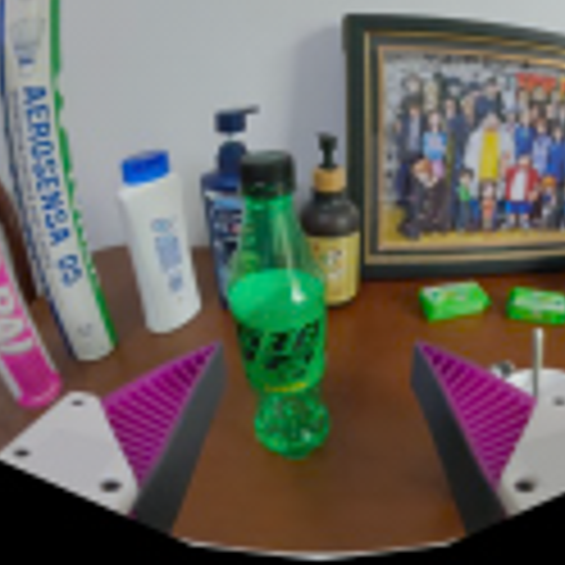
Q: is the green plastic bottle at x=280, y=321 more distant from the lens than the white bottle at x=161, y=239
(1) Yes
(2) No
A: 2
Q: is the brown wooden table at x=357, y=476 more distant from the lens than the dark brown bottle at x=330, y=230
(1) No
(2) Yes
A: 1
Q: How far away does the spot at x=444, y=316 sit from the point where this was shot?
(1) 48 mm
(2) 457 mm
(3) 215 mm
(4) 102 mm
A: 2
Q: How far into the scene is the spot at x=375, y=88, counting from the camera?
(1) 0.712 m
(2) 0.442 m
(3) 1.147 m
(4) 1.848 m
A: 2
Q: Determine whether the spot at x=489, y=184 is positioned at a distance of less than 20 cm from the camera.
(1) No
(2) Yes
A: 1
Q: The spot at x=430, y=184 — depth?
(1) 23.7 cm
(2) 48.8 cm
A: 2
